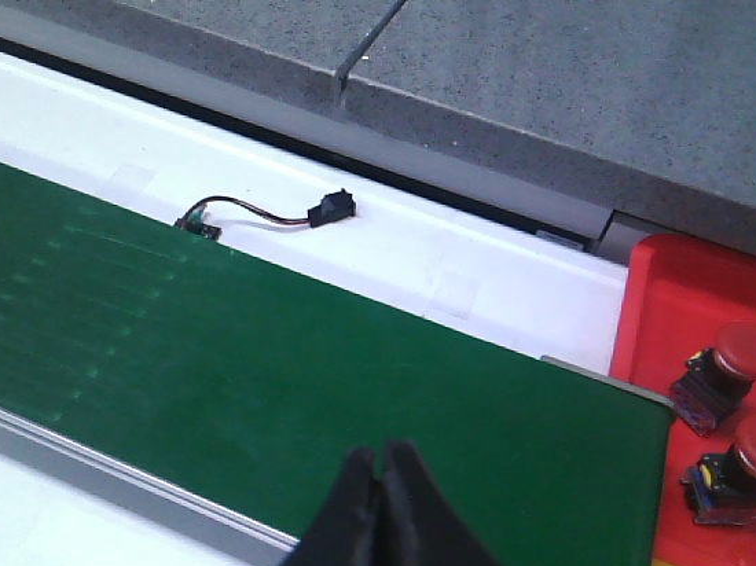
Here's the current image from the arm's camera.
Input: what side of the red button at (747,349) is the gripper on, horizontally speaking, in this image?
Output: left
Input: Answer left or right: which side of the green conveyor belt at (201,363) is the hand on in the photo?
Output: right
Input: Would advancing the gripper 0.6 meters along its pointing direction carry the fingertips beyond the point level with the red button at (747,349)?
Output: yes
